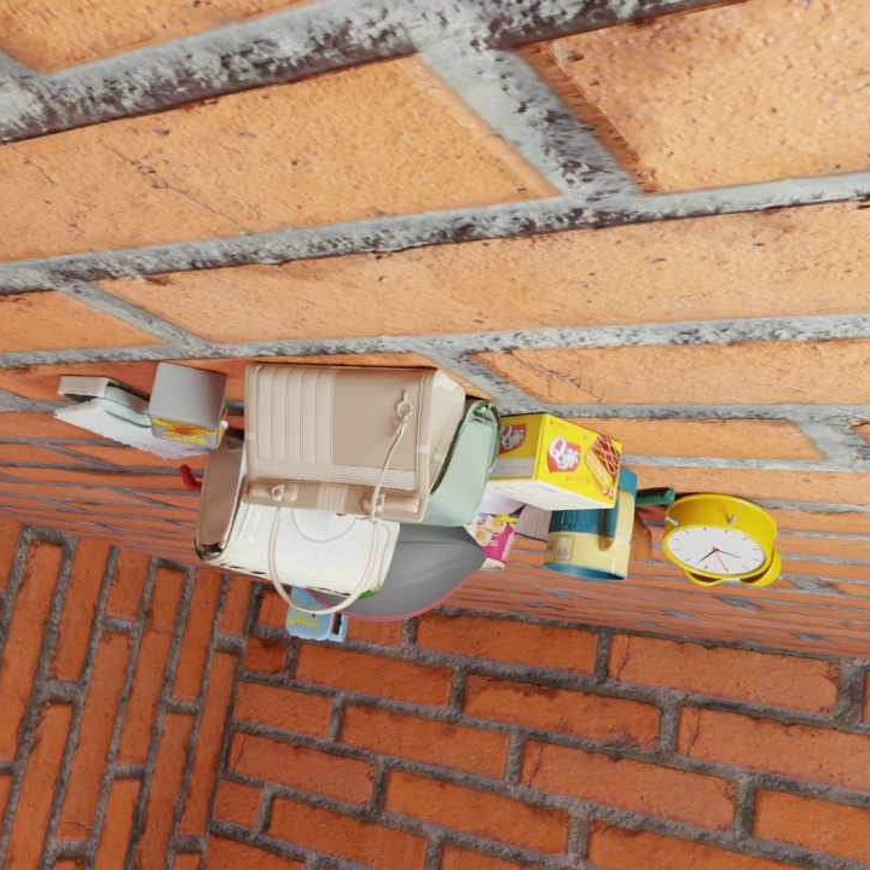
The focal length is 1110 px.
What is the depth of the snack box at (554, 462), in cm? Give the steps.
Endpoints: (494, 462), (620, 462)
Real size ≈ 11.2 cm
Size in pixels = 620 - 494 = 126 px
Distance = focal length × real size / size in pixels = 1110 × 11.2 / 126 = 98.7 cm
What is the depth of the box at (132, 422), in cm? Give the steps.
Endpoints: (58, 393), (204, 449)
Real size ≈ 16.6 cm
Size in pixels = √((204 - 58)² + (449 - 393)²) = 156 px
Distance = focal length × real size / size in pixels = 1110 × 16.6 / 156 = 118.1 cm
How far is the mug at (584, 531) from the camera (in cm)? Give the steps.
Endpoints: (620, 468), (620, 580)
Real size ≈ 11.0 cm
Size in pixels = 580 - 468 = 112 px
Distance = focal length × real size / size in pixels = 1110 × 11.0 / 112 = 109.0 cm
